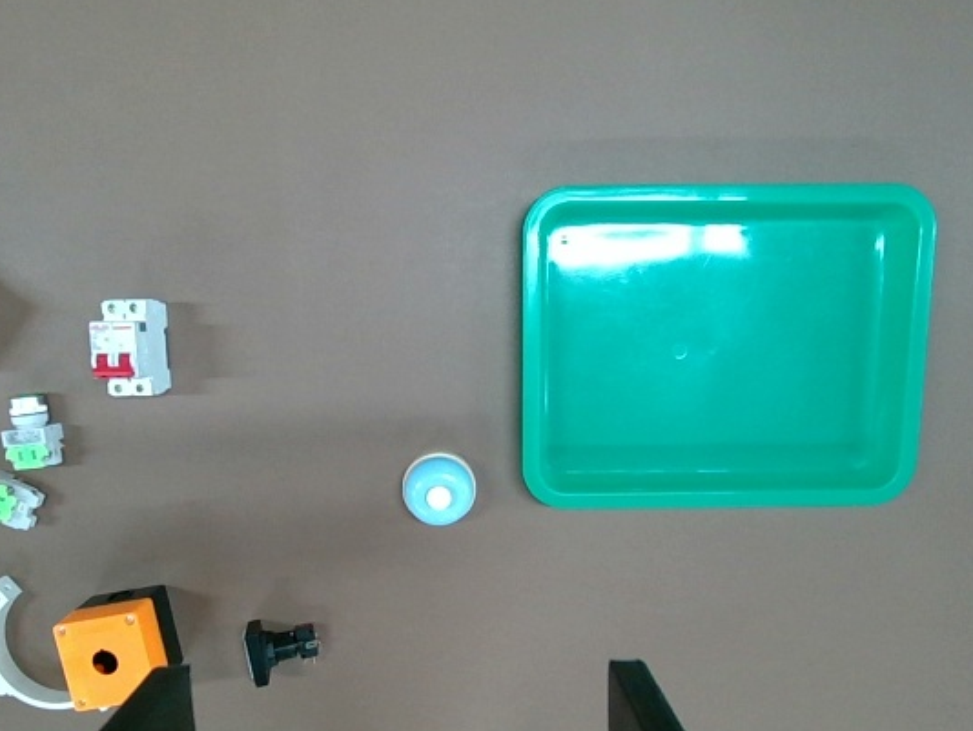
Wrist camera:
In physical terms, which is narrower: the breaker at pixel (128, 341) or the green tray at pixel (727, 334)?
Answer: the breaker
Imagine someone sliding the breaker over to the green tray at pixel (727, 334). Right or left, in the image?
Answer: right
